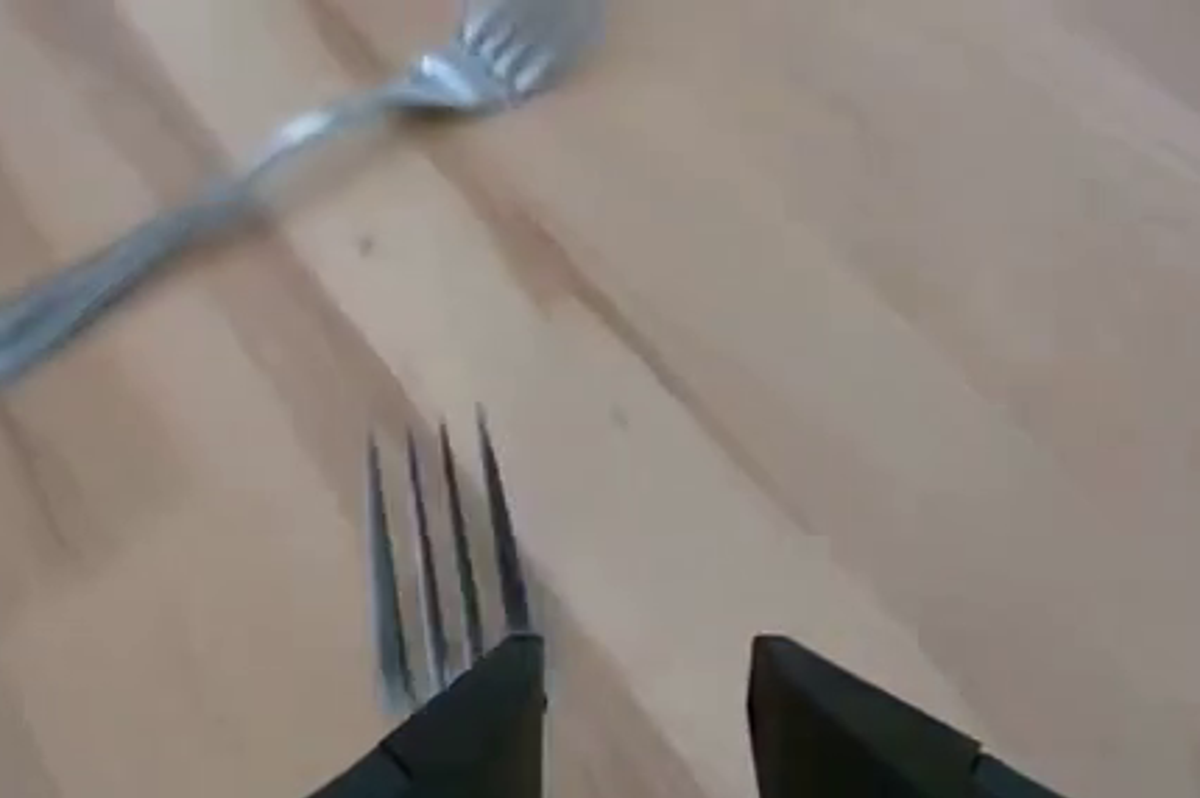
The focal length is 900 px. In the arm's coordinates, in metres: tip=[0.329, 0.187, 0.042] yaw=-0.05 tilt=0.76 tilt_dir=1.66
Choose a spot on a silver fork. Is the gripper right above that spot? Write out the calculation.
Silver fork: pixel (520, 40)
Spot straight below the gripper: (663, 726)
Error right in the image ≈ -0.030 m
Error up in the image ≈ 0.171 m
Image right, in the arm's axes = (cos(yaw), sin(yaw)) = (cos(-0.05), sin(-0.05)) = (0.999, -0.050)
Image up, in the arm's axes = (-sin(yaw), cos(yaw)) = (0.050, 0.999)
Move = error right × image right + error up × image up = -0.030 × (0.999, -0.050) + 0.171 × (0.050, 0.999) = (-0.021, 0.172) m
Target = tip + move = (0.329, 0.187) + (-0.021, 0.172) = (0.308, 0.359) m
Distance to move = √((-0.021)² + 0.172²) = 0.173 m
Lined up (within 0.02 m)? 0.173 ≥ 0.02, so no
